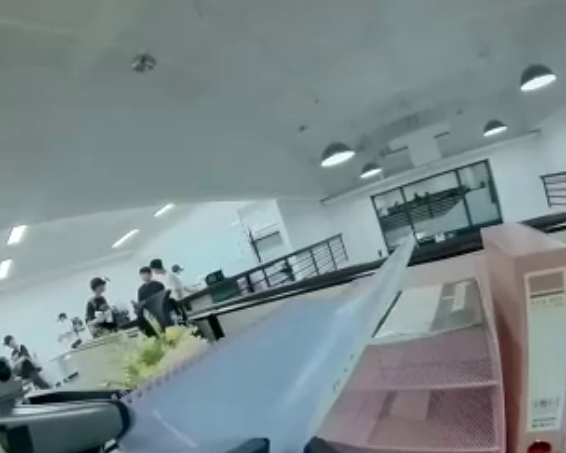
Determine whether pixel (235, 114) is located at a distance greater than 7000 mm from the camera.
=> No.
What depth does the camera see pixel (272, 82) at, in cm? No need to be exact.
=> 384 cm.
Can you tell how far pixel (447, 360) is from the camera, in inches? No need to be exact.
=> 9 in.
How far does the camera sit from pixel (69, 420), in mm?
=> 120 mm.
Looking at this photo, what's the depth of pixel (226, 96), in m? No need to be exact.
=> 3.61 m.
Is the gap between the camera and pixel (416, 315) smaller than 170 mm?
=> No.
